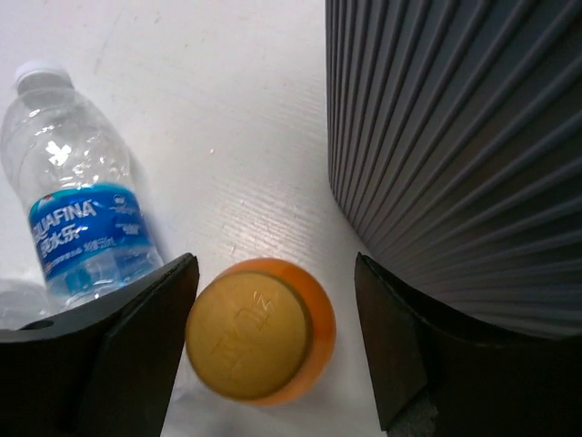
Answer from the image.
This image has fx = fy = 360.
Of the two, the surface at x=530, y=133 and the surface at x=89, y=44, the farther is the surface at x=89, y=44.
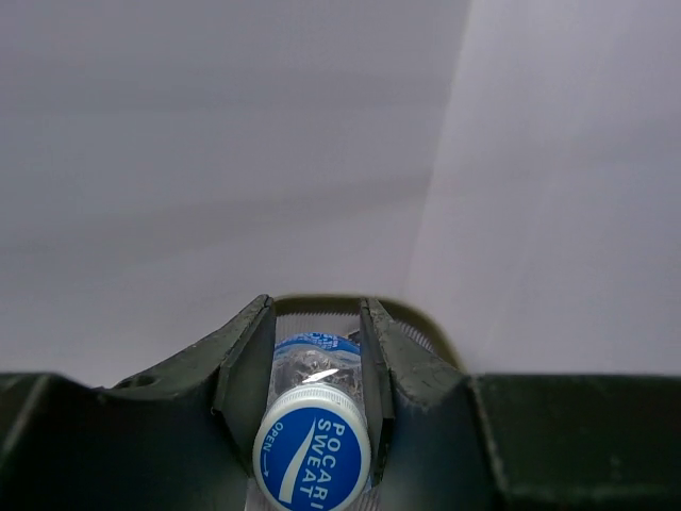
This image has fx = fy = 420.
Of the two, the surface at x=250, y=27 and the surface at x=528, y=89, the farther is the surface at x=528, y=89.
